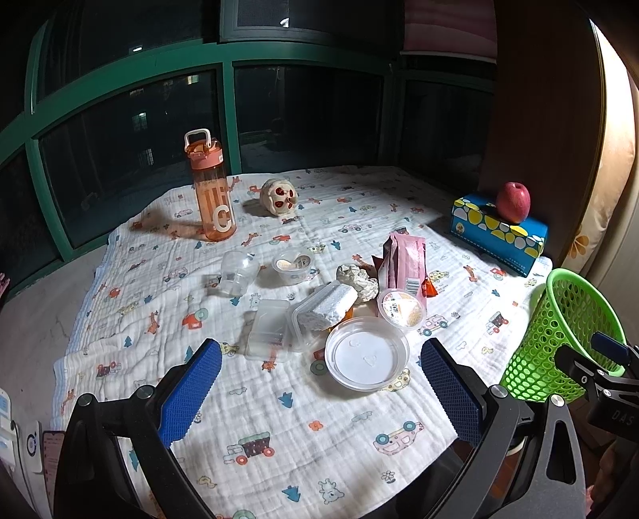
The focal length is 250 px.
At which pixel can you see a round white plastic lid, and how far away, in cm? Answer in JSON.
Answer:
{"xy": [366, 353], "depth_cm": 27.1}

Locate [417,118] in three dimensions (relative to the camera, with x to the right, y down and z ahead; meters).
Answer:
(0.374, -0.581, 0.750)

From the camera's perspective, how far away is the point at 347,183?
753 mm

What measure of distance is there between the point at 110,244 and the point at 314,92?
763 mm

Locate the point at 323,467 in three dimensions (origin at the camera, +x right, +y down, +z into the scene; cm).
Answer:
(0.4, 18.8, 18.1)

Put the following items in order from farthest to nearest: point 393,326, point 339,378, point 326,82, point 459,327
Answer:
point 326,82, point 459,327, point 393,326, point 339,378

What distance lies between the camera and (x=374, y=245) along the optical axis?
0.47m

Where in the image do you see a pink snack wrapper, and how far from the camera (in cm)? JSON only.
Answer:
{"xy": [404, 260], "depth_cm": 34.2}

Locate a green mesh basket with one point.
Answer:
[567,335]

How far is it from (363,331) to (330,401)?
0.316 ft

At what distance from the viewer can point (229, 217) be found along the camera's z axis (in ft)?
1.57

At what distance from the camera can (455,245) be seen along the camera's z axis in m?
0.47

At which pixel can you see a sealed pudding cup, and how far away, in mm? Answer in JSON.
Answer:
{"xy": [400, 308], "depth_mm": 305}

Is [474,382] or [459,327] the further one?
[459,327]

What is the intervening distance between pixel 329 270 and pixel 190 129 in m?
0.55

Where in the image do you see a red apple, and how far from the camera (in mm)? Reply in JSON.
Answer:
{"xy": [513, 202], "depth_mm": 357}

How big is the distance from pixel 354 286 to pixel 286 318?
0.10 meters

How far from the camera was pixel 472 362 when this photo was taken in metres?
0.26

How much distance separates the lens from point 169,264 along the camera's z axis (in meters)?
0.43

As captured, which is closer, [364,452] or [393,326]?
[364,452]

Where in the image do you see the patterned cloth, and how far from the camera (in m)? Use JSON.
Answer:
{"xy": [280, 419], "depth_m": 0.223}

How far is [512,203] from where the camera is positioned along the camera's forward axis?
359 millimetres

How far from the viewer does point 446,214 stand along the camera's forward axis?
0.59 meters
